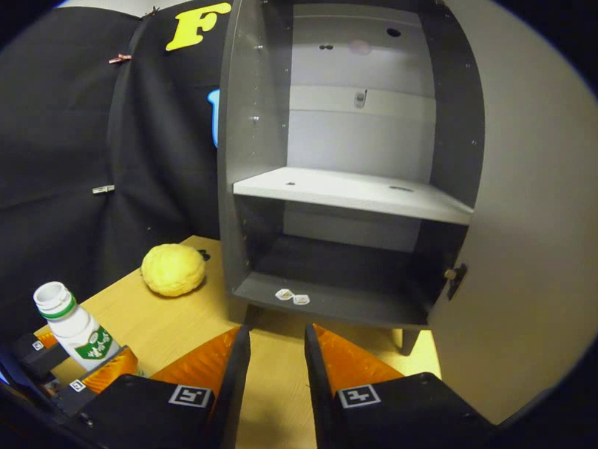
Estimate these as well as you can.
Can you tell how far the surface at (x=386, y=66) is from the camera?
0.402 meters
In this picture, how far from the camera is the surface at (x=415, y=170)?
0.476 meters
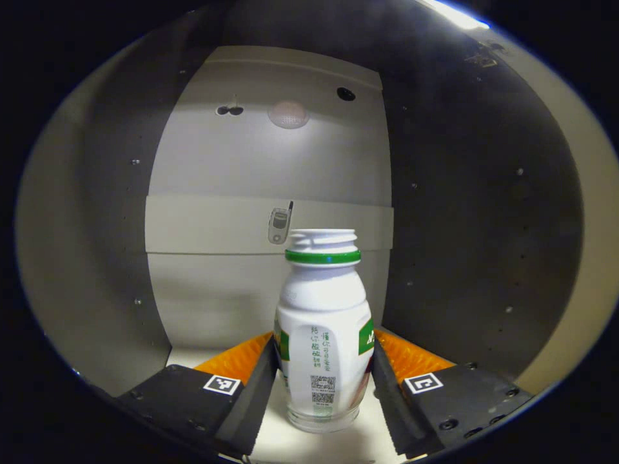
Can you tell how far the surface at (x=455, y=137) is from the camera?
0.191 meters
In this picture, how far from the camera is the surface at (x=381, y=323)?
0.334 meters
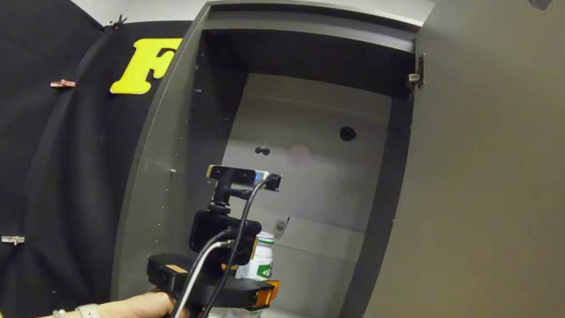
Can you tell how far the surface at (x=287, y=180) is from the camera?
0.580 meters
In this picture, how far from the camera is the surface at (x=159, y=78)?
0.802 meters
